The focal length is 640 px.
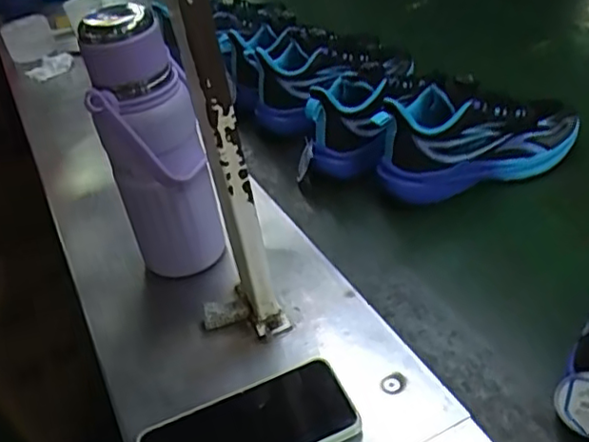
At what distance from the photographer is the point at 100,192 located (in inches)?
29.35

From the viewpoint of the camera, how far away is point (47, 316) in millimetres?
1102

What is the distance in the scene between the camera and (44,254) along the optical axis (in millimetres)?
1018

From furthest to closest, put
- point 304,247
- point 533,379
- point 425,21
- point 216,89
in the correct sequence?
point 425,21 → point 304,247 → point 533,379 → point 216,89

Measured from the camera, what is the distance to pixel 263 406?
1.693 feet

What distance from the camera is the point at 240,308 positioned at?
59.2 centimetres

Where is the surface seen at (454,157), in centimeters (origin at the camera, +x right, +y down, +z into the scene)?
(17.3, -6.9, 70.4)

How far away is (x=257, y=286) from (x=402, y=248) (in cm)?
19.4

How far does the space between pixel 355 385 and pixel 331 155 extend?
0.342 metres

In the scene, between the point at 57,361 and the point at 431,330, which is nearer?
the point at 431,330

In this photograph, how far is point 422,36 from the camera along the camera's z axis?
127.1 cm

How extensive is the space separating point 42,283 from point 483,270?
0.744 m

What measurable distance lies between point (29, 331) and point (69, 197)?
0.423 metres

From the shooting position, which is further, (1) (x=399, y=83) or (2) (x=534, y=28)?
(2) (x=534, y=28)

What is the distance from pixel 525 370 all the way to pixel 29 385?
3.109 ft

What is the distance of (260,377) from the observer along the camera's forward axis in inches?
20.76

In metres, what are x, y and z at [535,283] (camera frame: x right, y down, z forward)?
(0.215, 0.056, 0.584)

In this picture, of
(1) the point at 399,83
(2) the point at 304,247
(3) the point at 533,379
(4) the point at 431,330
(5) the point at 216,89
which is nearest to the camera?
(5) the point at 216,89

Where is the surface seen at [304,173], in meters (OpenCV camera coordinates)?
(0.012, -0.059, 0.802)

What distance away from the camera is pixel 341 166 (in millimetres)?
785

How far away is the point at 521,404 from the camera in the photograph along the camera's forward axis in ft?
1.647

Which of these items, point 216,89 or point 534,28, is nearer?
point 216,89
